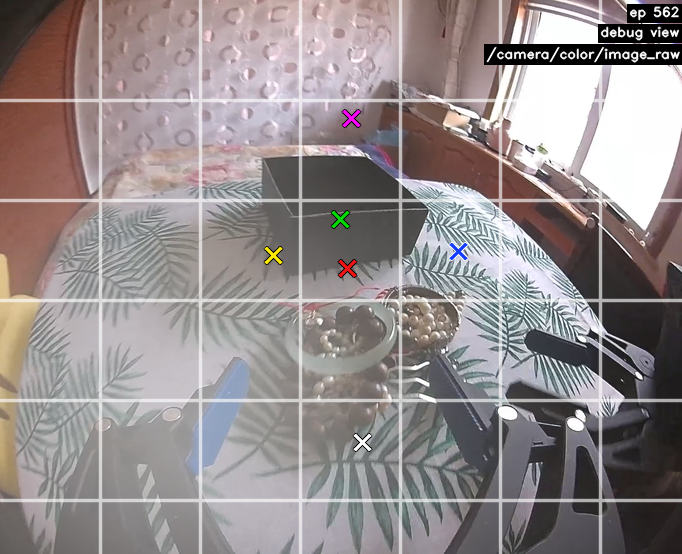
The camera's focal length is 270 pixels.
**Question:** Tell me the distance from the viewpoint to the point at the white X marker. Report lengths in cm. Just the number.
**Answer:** 13.1

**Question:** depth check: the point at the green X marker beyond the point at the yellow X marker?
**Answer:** No

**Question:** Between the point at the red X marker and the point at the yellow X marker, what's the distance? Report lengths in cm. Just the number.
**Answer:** 6.6

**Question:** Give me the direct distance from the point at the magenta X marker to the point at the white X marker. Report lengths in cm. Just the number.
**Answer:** 223.3

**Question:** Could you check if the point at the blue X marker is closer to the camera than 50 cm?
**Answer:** Yes

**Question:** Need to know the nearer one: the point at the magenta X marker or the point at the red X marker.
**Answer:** point at the red X marker

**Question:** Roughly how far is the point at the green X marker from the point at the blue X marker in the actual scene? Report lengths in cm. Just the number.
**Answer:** 16.9

